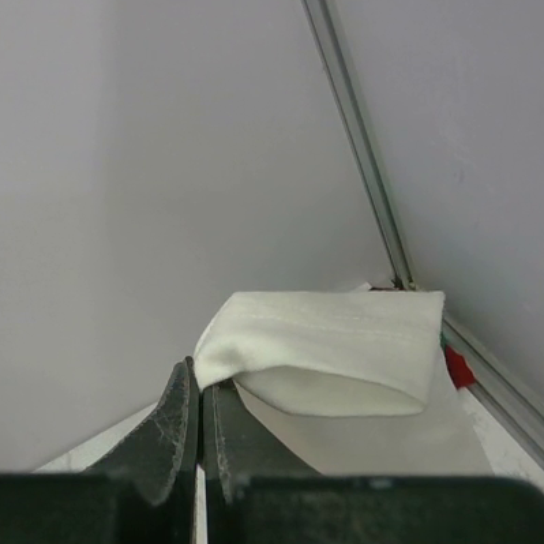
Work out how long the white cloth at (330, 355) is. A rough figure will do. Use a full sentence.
Judging from the image, the white cloth at (330, 355) is about 0.06 m long.
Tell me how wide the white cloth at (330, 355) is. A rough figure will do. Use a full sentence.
The breadth of the white cloth at (330, 355) is about 0.03 m.
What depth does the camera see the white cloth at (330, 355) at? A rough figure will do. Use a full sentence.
Seen from the camera, the white cloth at (330, 355) lies at a depth of 0.13 m.
